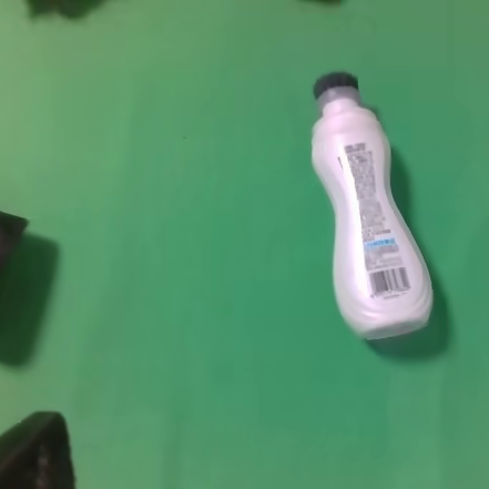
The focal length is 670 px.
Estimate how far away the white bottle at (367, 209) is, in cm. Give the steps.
Physical span: about 14.5 cm
Edges: (340, 73), (392, 335)
Apparent span = sqrt((392 - 340)^2 + (335 - 73)^2) = 267 px
Distance = focal length * physical span / apparent span = 670 * 14.5 / 267 = 36.4 cm
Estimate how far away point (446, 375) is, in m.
0.35
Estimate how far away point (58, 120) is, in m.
0.40
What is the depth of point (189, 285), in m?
0.37
